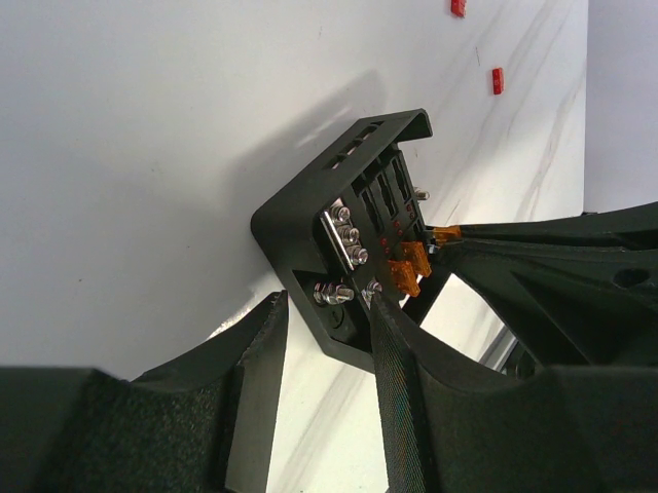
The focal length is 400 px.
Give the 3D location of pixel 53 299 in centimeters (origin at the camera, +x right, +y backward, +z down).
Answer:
(-7.4, -10.8, 1.4)

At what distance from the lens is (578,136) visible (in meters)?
0.53

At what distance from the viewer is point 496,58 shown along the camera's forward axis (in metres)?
0.31

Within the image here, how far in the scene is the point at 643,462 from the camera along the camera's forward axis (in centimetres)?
3.0

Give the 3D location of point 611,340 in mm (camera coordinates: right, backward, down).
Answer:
(106, -150, 35)

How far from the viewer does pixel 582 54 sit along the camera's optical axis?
50.2cm

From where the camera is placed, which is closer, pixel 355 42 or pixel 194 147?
pixel 194 147

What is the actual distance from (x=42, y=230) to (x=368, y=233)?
0.11 m

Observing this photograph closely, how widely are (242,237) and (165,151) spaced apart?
0.04m

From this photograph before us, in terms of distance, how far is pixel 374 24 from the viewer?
195mm

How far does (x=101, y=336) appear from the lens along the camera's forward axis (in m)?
0.12

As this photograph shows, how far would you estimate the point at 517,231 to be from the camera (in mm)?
172

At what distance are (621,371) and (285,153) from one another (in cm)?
14.3

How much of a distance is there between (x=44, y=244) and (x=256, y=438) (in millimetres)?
74

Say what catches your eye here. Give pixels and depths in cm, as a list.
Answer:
- box (497, 80): 30.7 cm

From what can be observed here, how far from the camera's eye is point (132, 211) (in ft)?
0.40

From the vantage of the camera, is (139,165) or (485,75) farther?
(485,75)

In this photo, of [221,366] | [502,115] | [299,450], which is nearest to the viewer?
[221,366]
